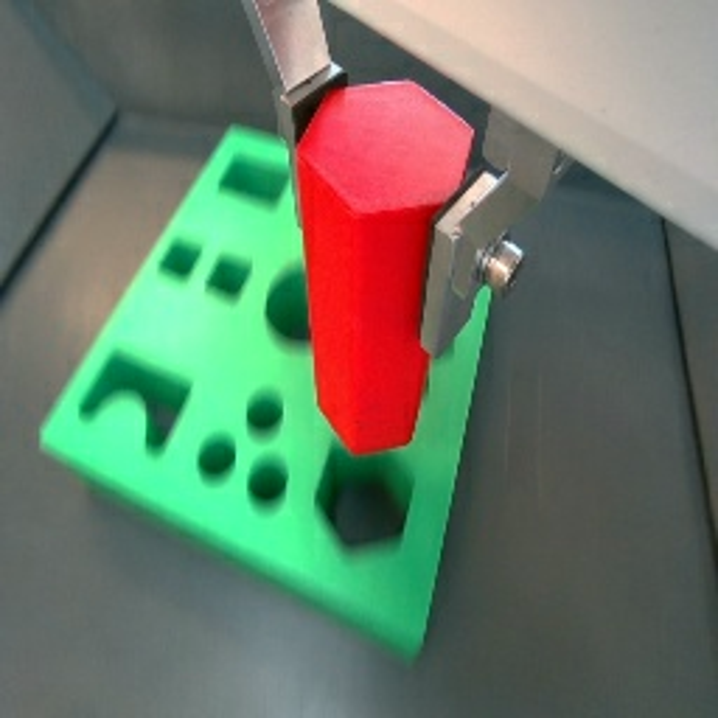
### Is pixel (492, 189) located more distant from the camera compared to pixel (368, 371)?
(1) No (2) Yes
1

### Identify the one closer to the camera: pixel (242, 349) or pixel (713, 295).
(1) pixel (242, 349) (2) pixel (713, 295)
1

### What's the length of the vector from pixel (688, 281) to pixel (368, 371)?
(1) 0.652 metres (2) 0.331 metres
2

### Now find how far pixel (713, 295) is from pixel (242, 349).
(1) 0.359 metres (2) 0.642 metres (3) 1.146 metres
1

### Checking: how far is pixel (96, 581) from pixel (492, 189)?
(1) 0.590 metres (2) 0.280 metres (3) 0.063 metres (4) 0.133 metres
2

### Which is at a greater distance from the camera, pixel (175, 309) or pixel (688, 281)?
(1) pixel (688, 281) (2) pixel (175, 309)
1

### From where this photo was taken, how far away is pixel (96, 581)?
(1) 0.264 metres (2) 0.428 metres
1

